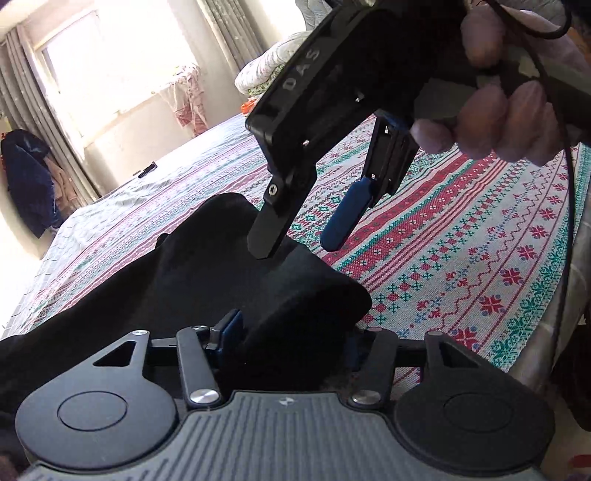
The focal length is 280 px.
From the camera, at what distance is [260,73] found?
1199 millimetres

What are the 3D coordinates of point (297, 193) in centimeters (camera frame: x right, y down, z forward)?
(0.4, -2.7, 12.1)

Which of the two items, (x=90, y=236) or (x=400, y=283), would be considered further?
(x=90, y=236)

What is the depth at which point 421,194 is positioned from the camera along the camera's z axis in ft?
0.711

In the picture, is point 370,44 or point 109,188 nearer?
point 370,44

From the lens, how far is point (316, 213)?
0.263 metres

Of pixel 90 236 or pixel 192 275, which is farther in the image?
pixel 90 236

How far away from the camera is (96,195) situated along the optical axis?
2.011 m

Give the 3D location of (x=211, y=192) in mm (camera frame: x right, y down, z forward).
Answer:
(-132, -107, 461)

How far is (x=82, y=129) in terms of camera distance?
1.852 metres

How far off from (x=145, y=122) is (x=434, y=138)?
8.683ft

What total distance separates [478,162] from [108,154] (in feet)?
8.818

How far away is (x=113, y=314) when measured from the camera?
230 millimetres

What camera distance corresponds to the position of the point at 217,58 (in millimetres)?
2051

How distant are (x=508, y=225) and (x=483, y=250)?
0.035 m

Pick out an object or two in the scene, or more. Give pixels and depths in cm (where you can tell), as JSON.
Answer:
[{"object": "curtained window", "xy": [110, 55]}, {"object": "pants", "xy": [207, 281], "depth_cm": 22.0}]

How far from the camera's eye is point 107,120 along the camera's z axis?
6.250 ft

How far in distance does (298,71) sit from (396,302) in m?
0.130
